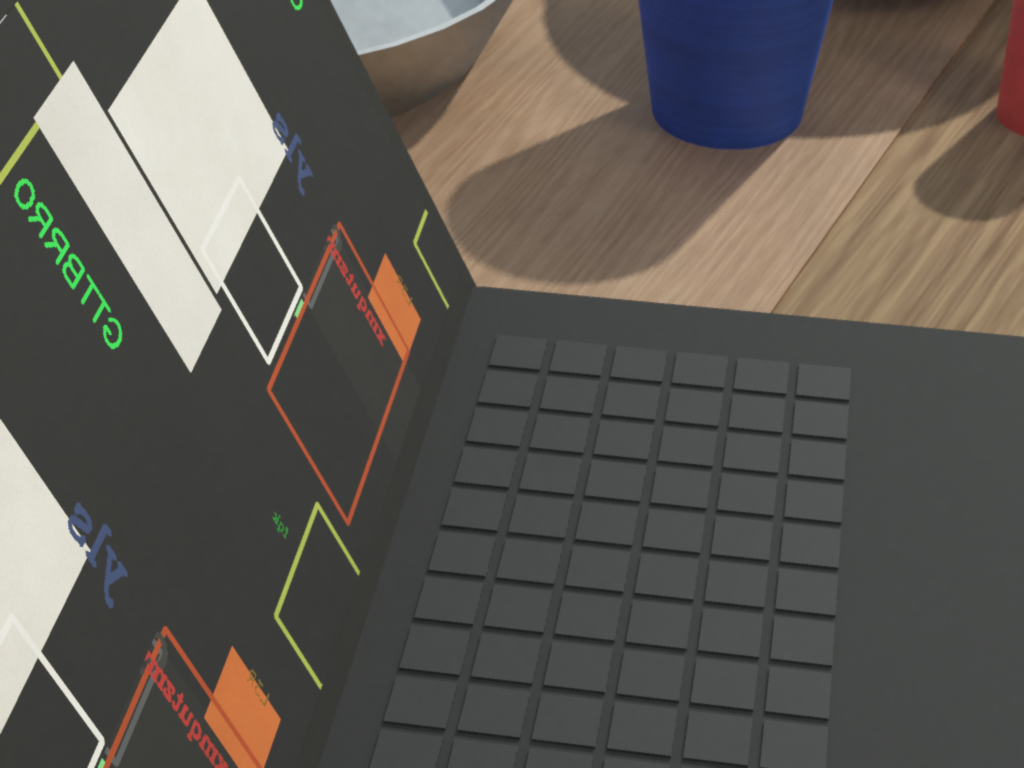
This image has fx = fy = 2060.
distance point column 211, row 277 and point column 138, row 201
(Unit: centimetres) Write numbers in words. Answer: Three centimetres.
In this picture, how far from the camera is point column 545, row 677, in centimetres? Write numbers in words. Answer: Fifty-three centimetres.
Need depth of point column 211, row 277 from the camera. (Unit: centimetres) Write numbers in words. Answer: Fifty-two centimetres.
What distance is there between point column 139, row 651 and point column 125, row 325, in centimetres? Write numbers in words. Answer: Eight centimetres.
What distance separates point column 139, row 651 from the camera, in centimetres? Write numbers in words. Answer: Forty-five centimetres.
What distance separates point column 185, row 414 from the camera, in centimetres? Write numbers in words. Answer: Forty-nine centimetres.
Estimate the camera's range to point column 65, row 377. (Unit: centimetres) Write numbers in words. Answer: Forty-five centimetres.
